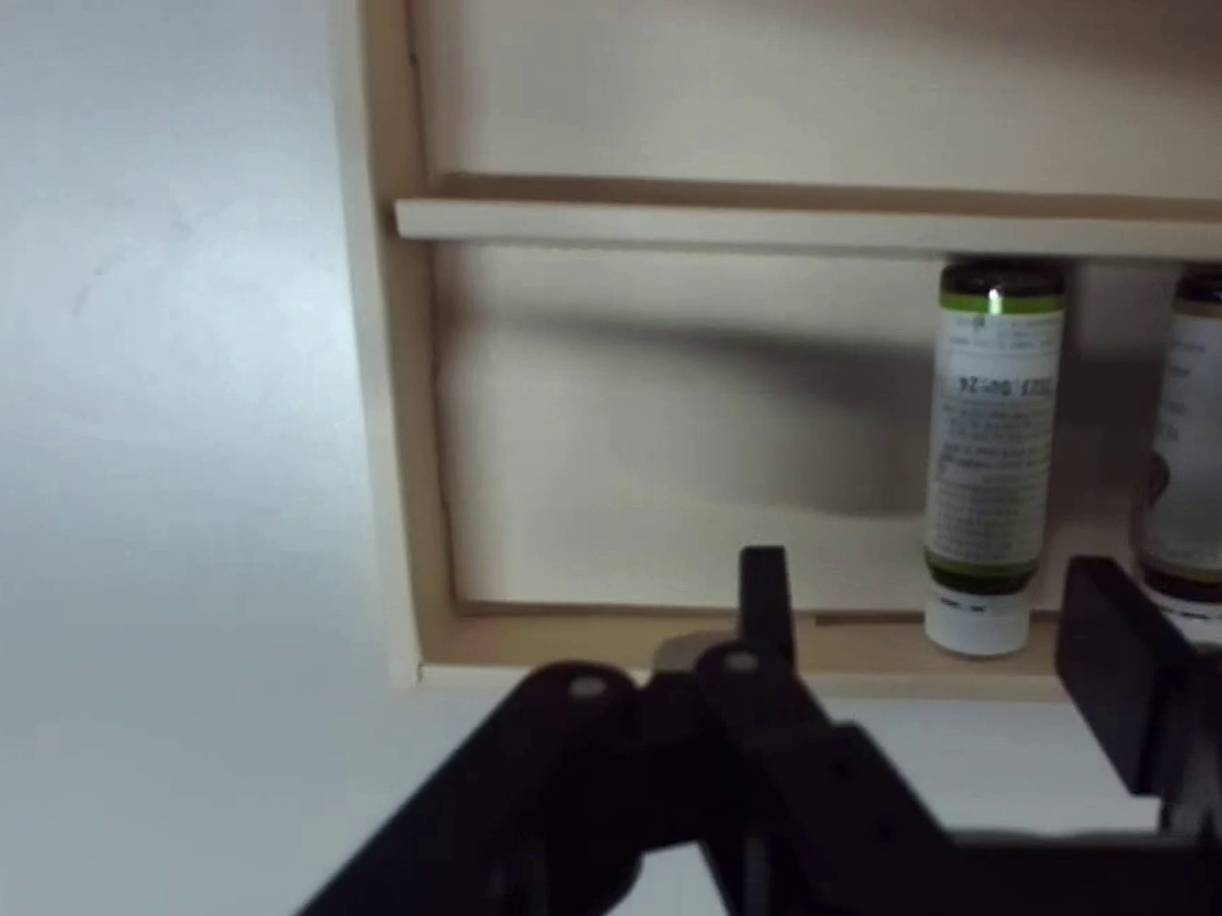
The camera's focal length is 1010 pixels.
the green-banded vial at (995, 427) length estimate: 3.2 in
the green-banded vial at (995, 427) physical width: 0.9 in
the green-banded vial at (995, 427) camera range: 7.7 in
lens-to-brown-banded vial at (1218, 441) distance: 7.8 in
